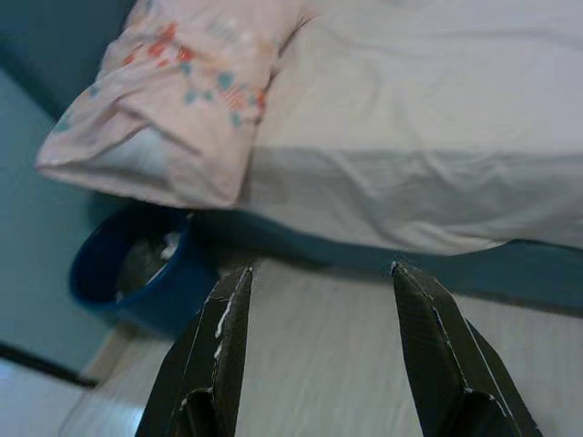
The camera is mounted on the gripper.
please estimate depth for point (89, 382)
Answer in inches. Answer in JSON. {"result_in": 38.3}
What's nearer the camera in this picture, the blue bin seen at (137, 274) or point (555, 168)? Answer in JSON. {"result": "point (555, 168)"}
How far apart, point to point, are point (265, 391) and the blue bin seen at (137, 274), in inches? Answer in JSON. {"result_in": 16.8}
Less than 40 inches between the lens and point (57, 161)? Answer in JSON. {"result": true}
In this picture, how far from the camera is point (184, 258), in inches? Answer in JSON. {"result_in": 32.9}
Can you tell how far point (395, 392) is from the camera, in inches? Answer in JSON. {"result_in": 28.7}
